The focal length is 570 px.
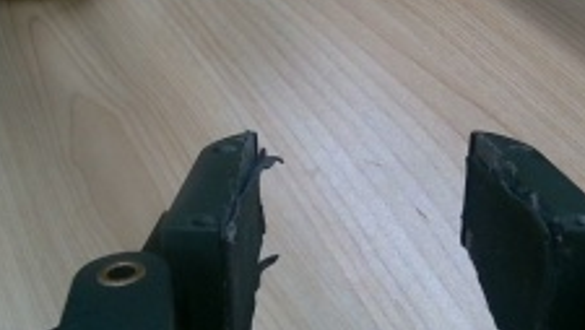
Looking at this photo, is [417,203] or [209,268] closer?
[209,268]

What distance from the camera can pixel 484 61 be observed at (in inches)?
8.59

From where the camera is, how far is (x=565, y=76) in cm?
20.9

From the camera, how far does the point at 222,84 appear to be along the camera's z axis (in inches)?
9.15

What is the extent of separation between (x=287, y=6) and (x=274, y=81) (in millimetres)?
42

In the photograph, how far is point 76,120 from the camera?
0.771ft

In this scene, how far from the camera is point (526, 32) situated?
0.222 meters

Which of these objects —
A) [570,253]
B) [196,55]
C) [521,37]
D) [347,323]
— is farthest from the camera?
[196,55]

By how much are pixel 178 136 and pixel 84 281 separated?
15.9 centimetres

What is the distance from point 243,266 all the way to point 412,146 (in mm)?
135

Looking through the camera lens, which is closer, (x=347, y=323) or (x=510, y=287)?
(x=510, y=287)

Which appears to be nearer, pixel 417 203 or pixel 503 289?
pixel 503 289

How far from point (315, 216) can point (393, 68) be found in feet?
0.231

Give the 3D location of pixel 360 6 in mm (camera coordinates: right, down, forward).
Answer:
(30, -69, 243)

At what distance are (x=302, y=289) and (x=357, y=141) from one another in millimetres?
59

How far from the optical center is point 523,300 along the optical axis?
81 millimetres

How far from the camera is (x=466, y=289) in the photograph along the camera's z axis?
17.6cm

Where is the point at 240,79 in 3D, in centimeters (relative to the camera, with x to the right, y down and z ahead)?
(-2.1, -3.5, 23.3)

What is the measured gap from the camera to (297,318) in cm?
18.0

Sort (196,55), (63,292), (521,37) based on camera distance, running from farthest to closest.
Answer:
(196,55) → (521,37) → (63,292)

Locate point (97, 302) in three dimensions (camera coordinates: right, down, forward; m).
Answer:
(-0.022, 0.015, 0.064)

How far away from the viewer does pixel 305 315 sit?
0.591ft

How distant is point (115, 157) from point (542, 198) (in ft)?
0.584
